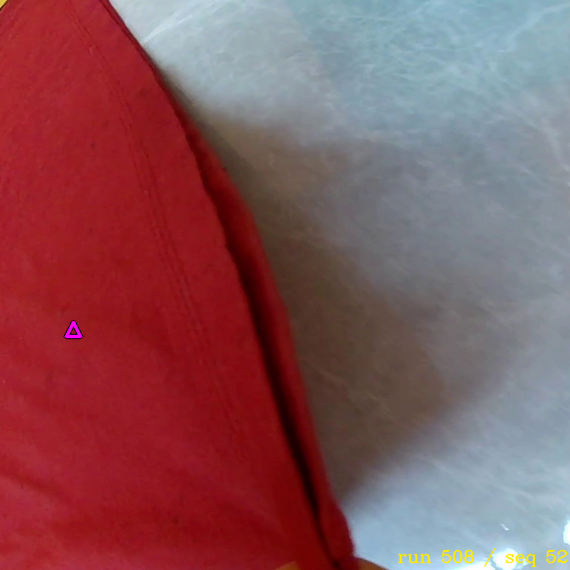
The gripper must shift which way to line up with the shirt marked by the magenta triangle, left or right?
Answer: left
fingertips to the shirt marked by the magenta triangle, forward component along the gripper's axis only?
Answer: 11.6 cm
